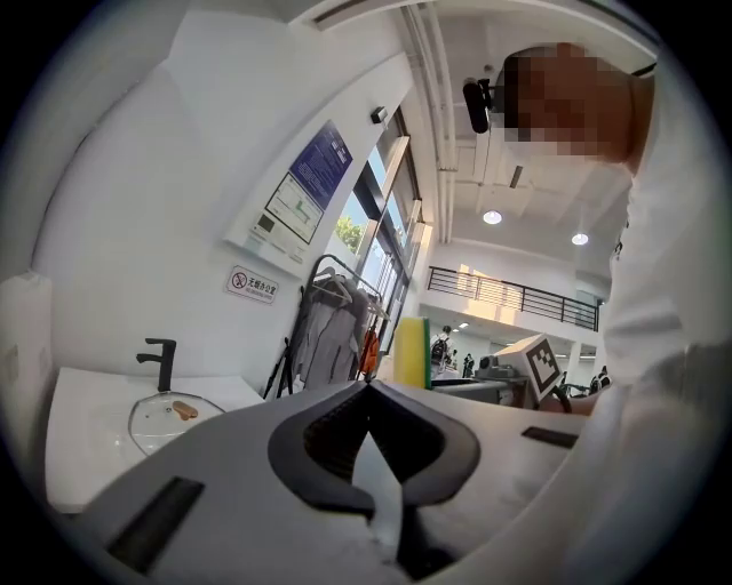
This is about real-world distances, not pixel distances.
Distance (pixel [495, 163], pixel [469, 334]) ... 4.71m
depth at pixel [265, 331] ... 0.77m
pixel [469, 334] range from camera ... 4.96m
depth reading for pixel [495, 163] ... 2.66m
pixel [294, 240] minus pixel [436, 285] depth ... -4.27m
